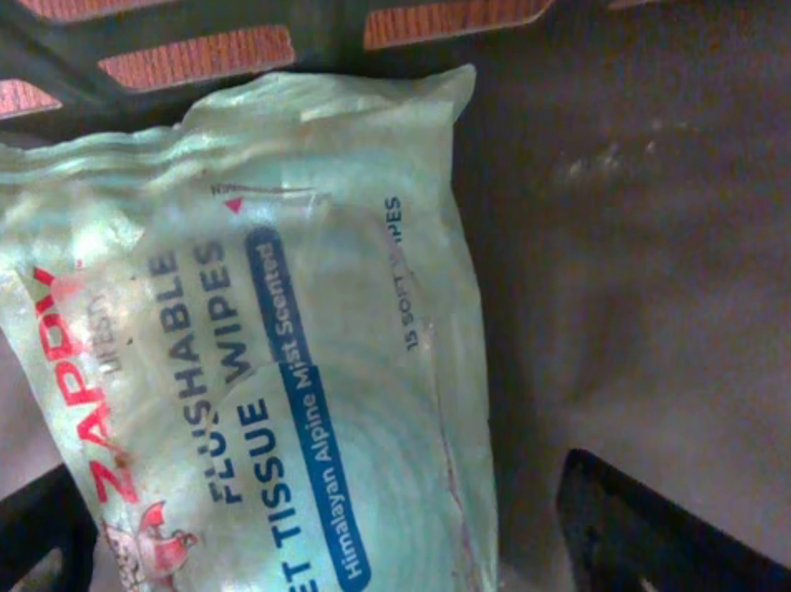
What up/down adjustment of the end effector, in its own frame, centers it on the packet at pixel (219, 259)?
up 46 millimetres
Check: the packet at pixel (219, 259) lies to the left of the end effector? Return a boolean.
true
